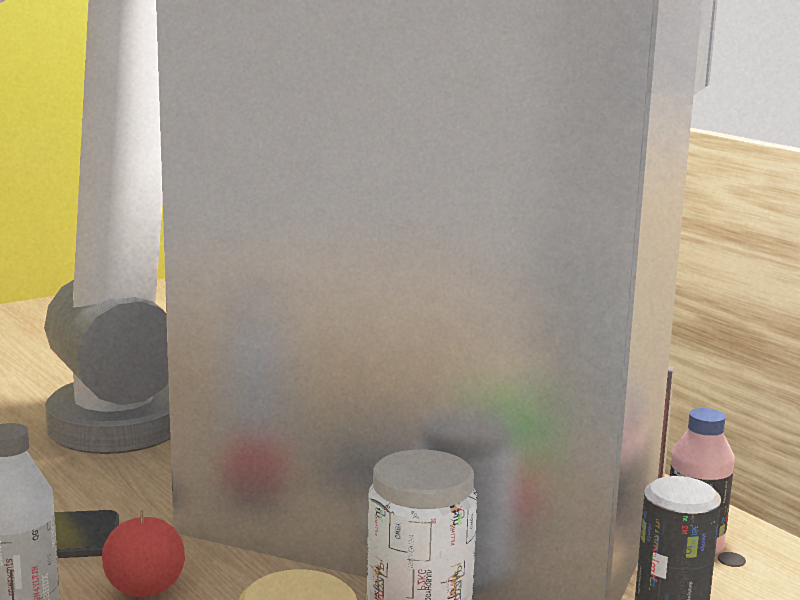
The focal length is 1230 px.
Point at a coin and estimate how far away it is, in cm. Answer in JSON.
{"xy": [731, 559], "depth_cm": 104.8}
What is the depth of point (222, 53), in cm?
93.2
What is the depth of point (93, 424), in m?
1.216
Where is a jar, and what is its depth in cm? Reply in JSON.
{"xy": [421, 527], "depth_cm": 87.5}
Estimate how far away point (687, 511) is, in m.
0.849
